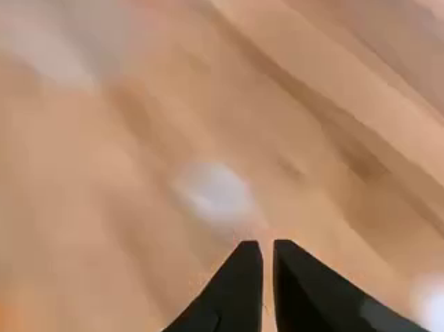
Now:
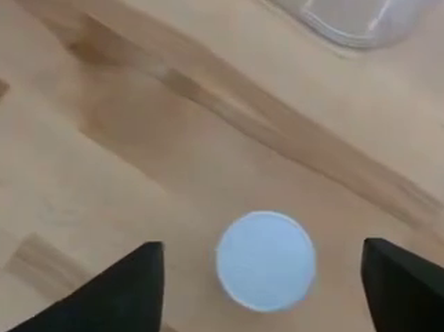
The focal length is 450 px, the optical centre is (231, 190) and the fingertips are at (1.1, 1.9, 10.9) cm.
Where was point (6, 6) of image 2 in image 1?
[315, 129]
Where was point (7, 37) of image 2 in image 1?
[311, 148]
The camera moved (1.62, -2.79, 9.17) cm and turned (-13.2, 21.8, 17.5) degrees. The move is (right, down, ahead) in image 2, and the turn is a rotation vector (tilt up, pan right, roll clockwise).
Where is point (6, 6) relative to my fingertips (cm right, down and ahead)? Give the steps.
In image 1: (315, 129)
Lens distortion: small
With the camera's turn undone = (315, 129) rotated by (13.2, -21.8, -17.5) degrees = (102, 20)
Parallax in x = 102 - 6 = 96 px
Pixels from centre = 102 - 231 = -129 px
Depth = (focal length × move right - pixels from centre × move ahead) / parallax = (450 × 1.62 - (-129) × 9.17) / 96 = (729 - (-1182.93)) / 96 = 1911.93 / 96 = 19.9 cm
Right of the camera ≈ -10.1 cm
Down from the camera ≈ -8.3 cm
From the fingertips = (right, down, depth) - fingertips = (-10.1, -8.3, 19.9) - (1.1, 1.9, 10.9) = (-11.2, -10.2, 9.0) cm
Between the fingers? no
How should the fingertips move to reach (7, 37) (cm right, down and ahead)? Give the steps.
In image 1: (311, 148)
Lens distortion: small
With the camera's turn undone = (311, 148) rotated by (13.2, -21.8, -17.5) degrees = (105, 42)
Parallax in x = 105 - 7 = 98 px
Pixels from centre = 105 - 231 = -126 px
Depth = (focal length × move right - pixels from centre × move ahead) / parallax = (450 × 1.62 - (-126) × 9.17) / 98 = (729 - (-1155.42)) / 98 = 1884.42 / 98 = 19.2 cm
Right of the camera = (x - centre x) × depth / focal length = (7 - 231) × 19.2 / 450 = -9.6 cm
Down from the camera = (y - centre y) × depth / focal length = (37 - 190) × 19.2 / 450 = -6.5 cm
From the fingertips = (right, down, depth) - fingertips = (-9.6, -6.5, 19.2) - (1.1, 1.9, 10.9) = (-10.7, -8.4, 8.3) cm
Between the fingers? no
